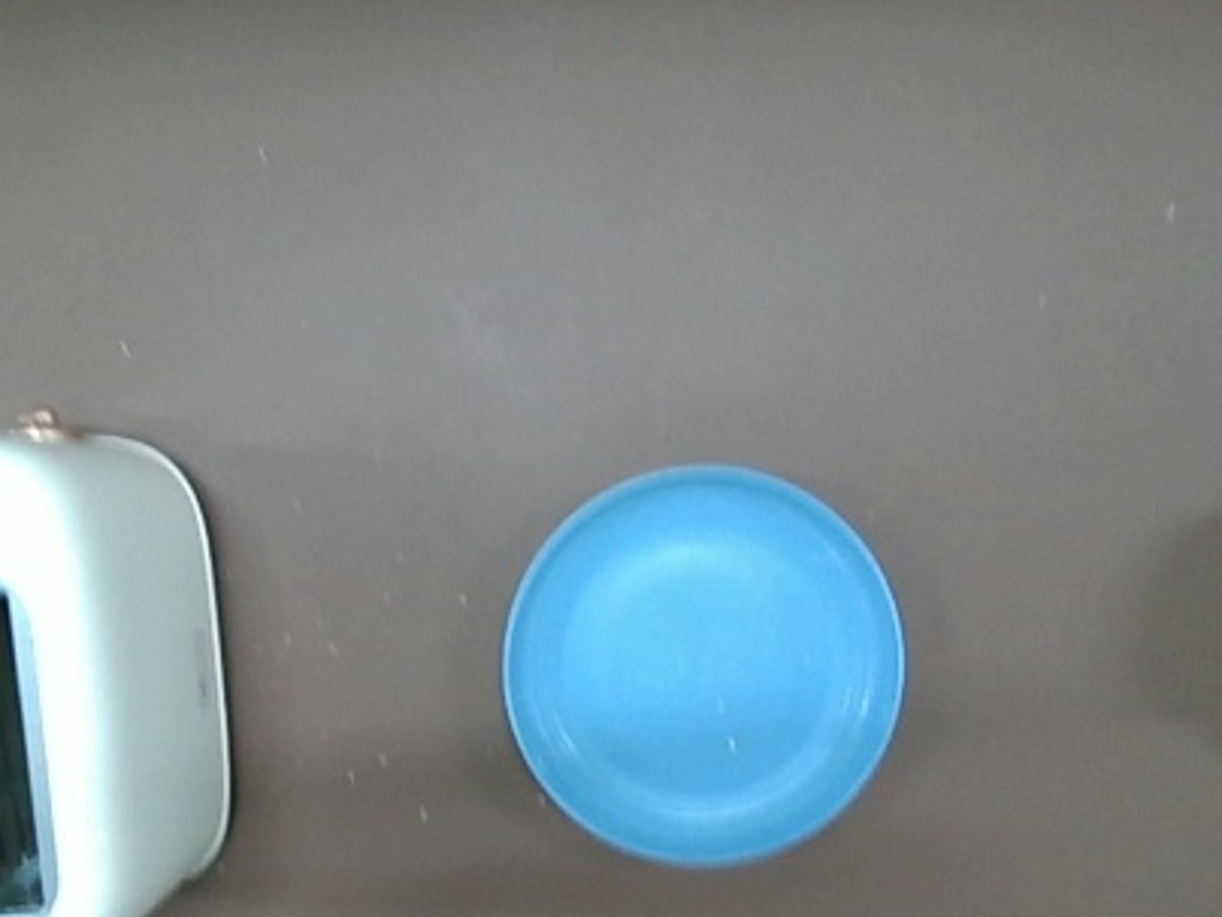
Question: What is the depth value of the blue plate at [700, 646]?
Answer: approx. 59.9 cm

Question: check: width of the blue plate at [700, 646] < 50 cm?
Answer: yes

